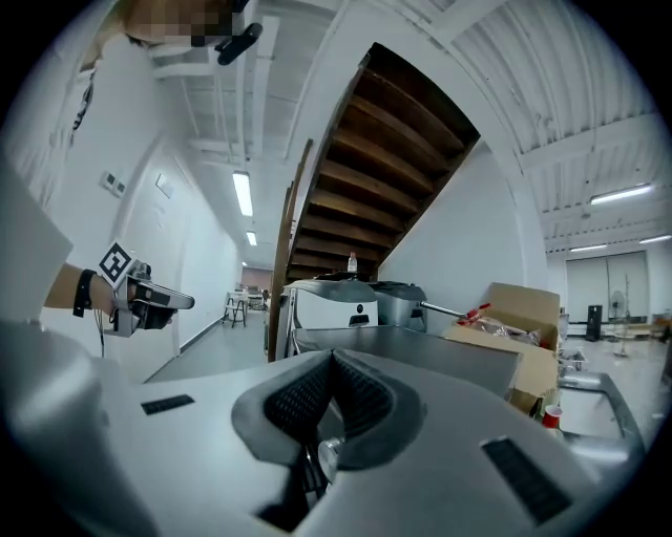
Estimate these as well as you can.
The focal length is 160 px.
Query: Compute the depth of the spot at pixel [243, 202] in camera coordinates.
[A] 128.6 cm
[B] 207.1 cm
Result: B
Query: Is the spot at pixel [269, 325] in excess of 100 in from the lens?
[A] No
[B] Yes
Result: A
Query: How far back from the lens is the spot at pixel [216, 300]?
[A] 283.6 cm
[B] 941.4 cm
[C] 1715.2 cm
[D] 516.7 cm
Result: A
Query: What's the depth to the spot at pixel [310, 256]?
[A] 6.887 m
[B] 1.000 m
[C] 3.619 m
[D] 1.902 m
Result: D
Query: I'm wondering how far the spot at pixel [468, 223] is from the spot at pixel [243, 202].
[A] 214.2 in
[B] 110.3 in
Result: B
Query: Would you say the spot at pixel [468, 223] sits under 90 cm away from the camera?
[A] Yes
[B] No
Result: B
